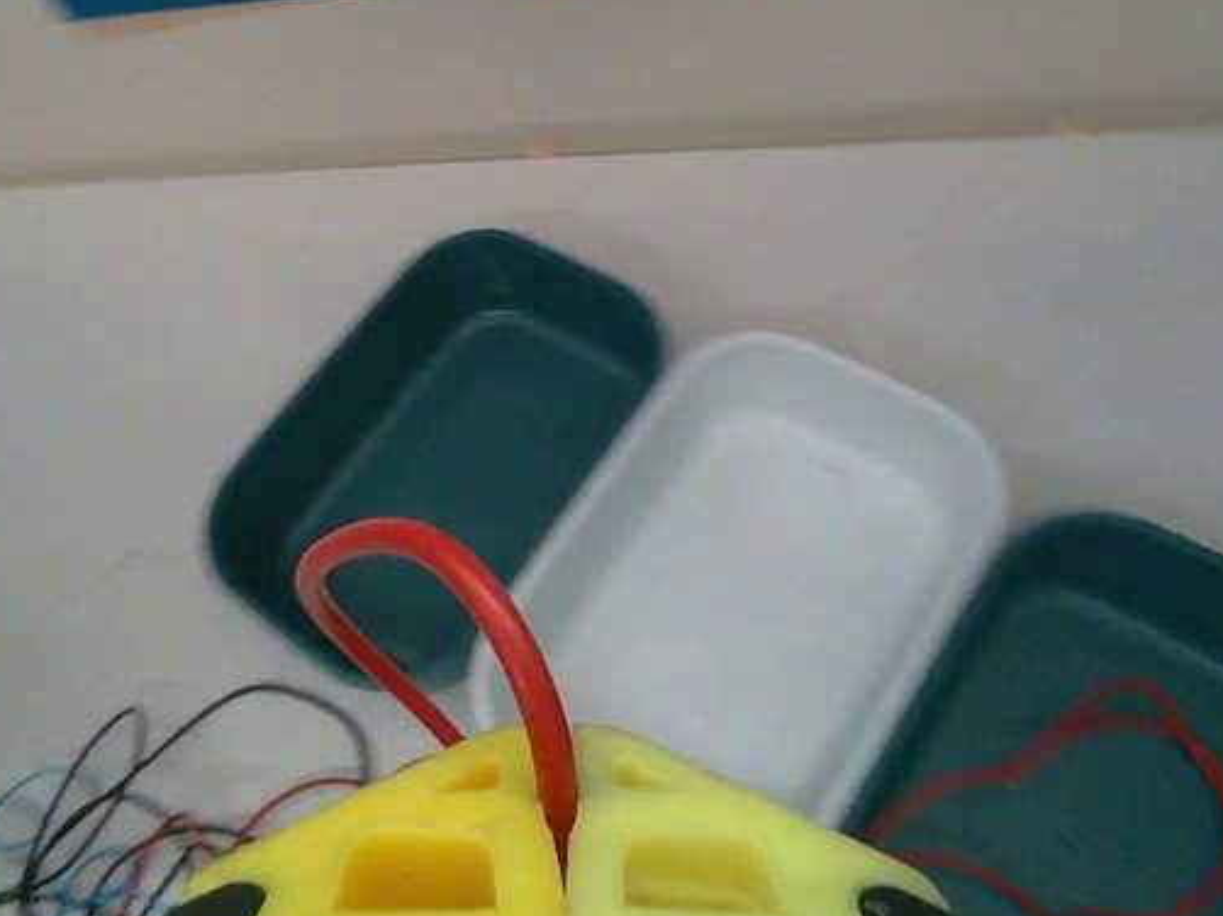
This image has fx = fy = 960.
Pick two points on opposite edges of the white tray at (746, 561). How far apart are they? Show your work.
Real span: about 16.3 cm
Opposite edges: (599, 470), (926, 660)
Span in pixels = sqrt((926 - 599)^2 + (660 - 470)^2) = 378 px
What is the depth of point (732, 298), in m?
0.562
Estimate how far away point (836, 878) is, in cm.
6.5
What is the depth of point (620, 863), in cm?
6.7
